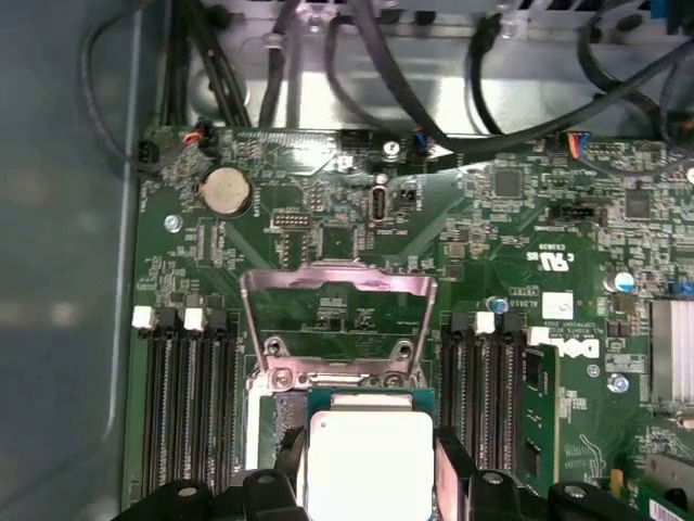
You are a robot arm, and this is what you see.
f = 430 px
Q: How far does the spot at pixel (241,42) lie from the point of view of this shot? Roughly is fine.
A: Depth: 0.21m.
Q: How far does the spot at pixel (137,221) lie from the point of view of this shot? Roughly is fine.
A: Depth: 0.19m.
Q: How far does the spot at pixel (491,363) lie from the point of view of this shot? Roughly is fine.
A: Depth: 0.18m.
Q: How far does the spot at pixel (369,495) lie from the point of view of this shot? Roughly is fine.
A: Depth: 0.14m.
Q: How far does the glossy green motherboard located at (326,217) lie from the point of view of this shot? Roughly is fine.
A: Depth: 0.19m.
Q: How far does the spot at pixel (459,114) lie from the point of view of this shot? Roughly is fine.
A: Depth: 0.20m.
